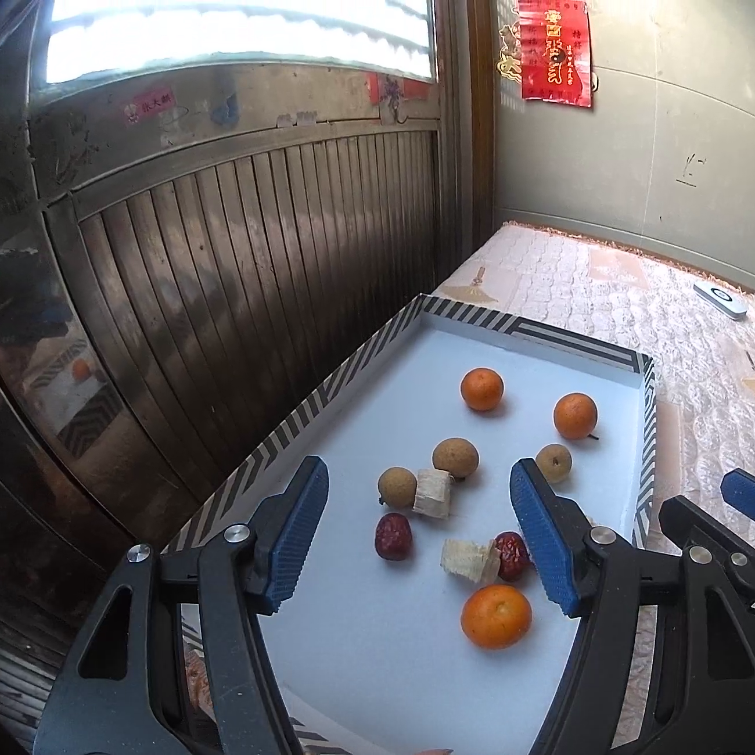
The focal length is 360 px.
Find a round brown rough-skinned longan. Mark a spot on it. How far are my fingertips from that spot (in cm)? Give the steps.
Where the fingertips would meet: pixel (416, 473), depth ≈ 13.1 cm
Round brown rough-skinned longan: pixel (456, 457), depth ≈ 20.8 cm
Forward = object depth − fingertip depth = 20.8 − 13.1 = 7.7 cm
Right of the fingertips ≈ 2.3 cm
Down from the fingertips ≈ 1.1 cm
Straight-line distance = √(forward² + right² + down²) = √(7.7² + 2.3² + 1.1²) = 8.1 cm
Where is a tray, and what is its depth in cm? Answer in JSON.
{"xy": [371, 656], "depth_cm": 14.0}
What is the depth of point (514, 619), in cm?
13.0
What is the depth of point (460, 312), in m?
0.324
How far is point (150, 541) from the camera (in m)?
0.234
